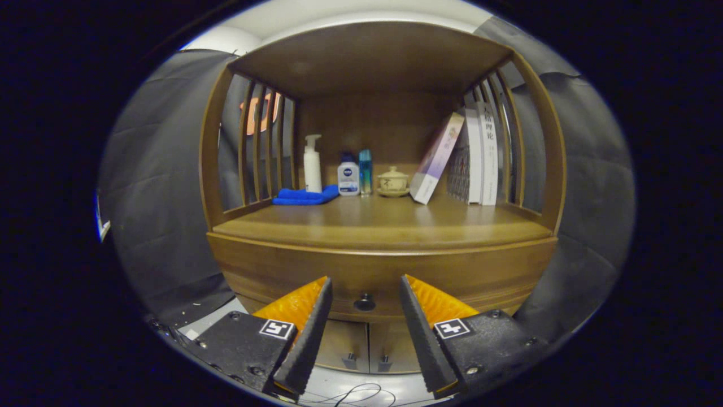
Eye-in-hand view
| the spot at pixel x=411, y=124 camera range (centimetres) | 46.8 |
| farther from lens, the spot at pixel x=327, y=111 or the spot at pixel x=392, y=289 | spot at pixel x=327, y=111 |
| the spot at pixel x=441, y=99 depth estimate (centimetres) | 42.9 |
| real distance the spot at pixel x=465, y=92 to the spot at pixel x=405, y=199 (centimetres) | 43.2 |
